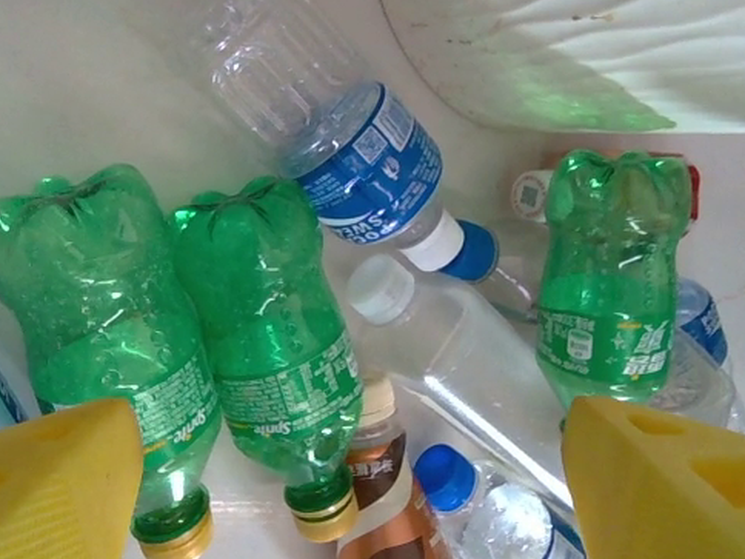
1. Determine whether the white cap at (379,285) is wider than 2 centimetres.
yes
2. Give me the range from the camera to the green Sprite bottle at (614,213). Roughly is fine. Answer in a sentence.
I'd say 27 centimetres.
3. How far do you reckon the green Sprite bottle at (614,213) is from the white cap at (379,285)? Roughly is fine. Answer in a sentence.
That's roughly 11 centimetres.
